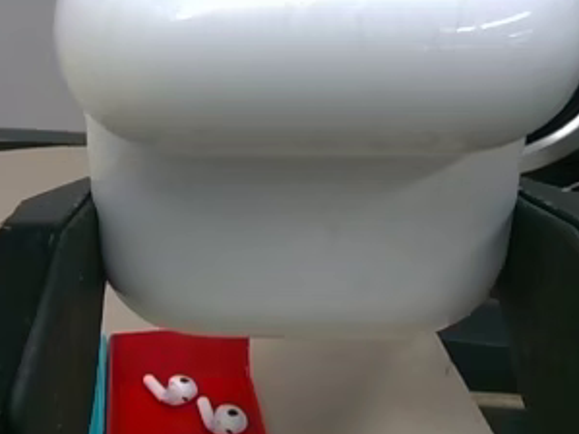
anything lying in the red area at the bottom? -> Yes, two white earbuds.
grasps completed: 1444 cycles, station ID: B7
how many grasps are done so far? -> 1444 grasp cycles have been completed.
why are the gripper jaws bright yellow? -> They aren't, they're dark, nearly black.
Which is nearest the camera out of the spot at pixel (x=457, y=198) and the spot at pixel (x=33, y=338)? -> Depth-wise, of the spot at pixel (x=457, y=198) and the spot at pixel (x=33, y=338), the nearer is the spot at pixel (x=33, y=338).
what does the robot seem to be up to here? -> It seems to be handling a glossy white rounded object held between the dark gripper jaws.
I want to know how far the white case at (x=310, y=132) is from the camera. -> The image puts the white case at (x=310, y=132) at a depth of 7.5 centimetres.
